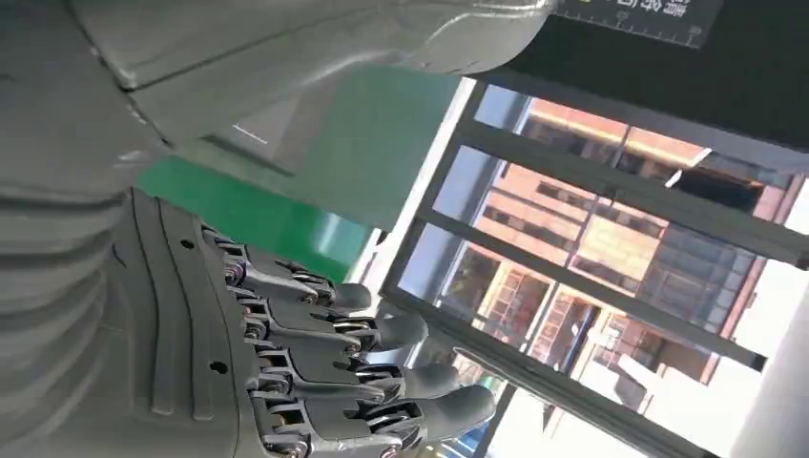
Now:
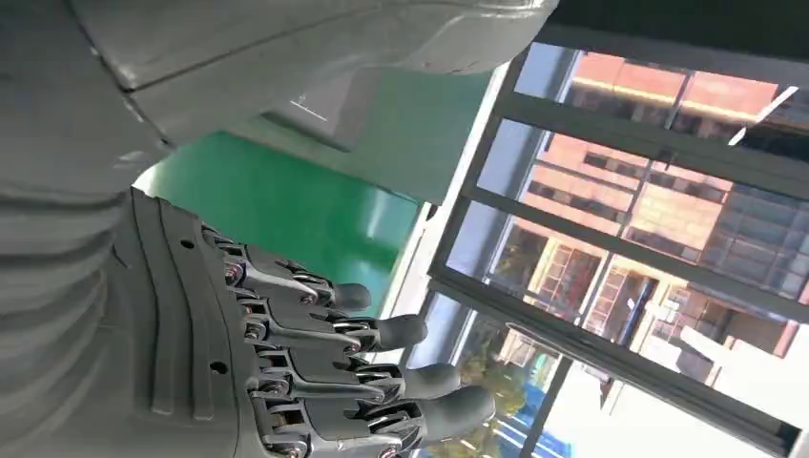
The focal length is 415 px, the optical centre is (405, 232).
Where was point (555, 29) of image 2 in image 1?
[511, 74]
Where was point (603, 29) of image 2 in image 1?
[552, 79]
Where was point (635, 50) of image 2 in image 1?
[582, 103]
